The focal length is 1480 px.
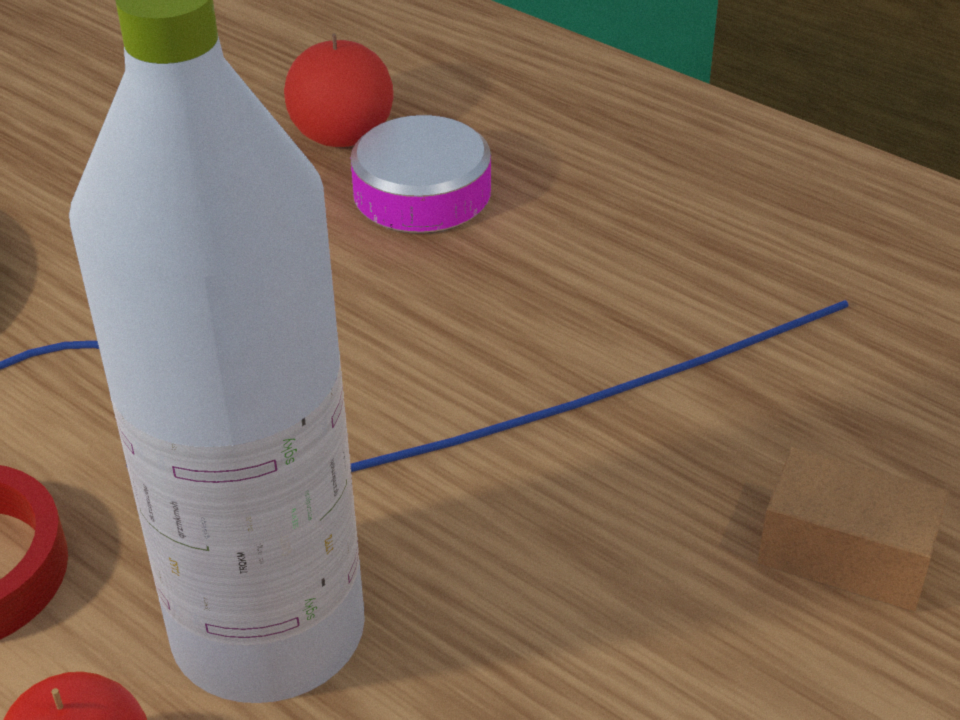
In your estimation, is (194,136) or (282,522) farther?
(282,522)

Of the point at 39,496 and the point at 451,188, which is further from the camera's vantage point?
the point at 451,188

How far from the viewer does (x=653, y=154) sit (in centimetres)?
95.4

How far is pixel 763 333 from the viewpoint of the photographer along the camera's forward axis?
2.667 ft

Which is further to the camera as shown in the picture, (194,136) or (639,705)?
(639,705)

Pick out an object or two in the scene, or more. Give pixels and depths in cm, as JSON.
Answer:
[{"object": "bottle", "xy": [222, 362], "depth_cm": 51.1}]

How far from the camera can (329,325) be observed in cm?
54.4

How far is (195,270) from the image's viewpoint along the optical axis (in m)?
0.48

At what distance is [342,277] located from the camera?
0.86 m

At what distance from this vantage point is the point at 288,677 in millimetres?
631

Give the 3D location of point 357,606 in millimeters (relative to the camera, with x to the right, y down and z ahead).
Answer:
(-54, 108, 650)

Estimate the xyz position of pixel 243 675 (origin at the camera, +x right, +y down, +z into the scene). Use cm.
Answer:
(-10.0, 13.3, 62.6)

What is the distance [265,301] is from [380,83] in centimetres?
45.6

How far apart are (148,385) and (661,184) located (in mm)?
482

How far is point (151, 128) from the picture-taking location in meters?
0.47

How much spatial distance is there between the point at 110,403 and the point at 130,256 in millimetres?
312

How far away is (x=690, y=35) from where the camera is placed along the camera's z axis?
278.4cm

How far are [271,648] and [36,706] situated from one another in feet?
0.32
